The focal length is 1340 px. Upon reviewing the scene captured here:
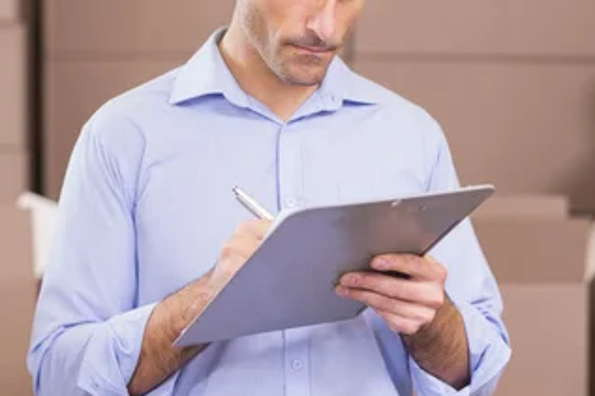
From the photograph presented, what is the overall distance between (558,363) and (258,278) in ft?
5.45

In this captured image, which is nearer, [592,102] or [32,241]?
[32,241]

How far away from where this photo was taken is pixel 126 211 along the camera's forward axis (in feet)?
4.46

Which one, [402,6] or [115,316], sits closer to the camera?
[115,316]

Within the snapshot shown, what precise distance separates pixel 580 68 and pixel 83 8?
4.16 feet

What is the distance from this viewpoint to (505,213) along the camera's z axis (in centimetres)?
289

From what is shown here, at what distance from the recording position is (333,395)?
1.37 m

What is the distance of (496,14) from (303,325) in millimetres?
2154

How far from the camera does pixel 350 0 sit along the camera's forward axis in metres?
1.35

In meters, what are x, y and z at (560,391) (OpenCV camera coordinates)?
(0.54, 0.39, 2.73)

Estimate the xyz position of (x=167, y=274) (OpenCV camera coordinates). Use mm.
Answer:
(-129, 77, 1359)

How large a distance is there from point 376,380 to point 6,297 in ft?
3.47

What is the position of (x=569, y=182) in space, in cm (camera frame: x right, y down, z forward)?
(69, -4, 340)

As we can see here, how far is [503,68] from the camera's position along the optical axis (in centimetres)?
336

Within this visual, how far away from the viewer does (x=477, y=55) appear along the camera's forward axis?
3358mm

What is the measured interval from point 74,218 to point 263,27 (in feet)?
0.88

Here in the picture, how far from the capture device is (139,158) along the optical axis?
54.1 inches

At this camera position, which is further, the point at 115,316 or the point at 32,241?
the point at 32,241

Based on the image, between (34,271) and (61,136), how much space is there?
3.57 ft

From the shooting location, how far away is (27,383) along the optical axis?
2.27 meters

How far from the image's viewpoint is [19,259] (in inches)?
93.9

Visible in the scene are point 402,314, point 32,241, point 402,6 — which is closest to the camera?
point 402,314

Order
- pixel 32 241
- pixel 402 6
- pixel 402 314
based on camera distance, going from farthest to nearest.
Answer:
pixel 402 6 > pixel 32 241 > pixel 402 314
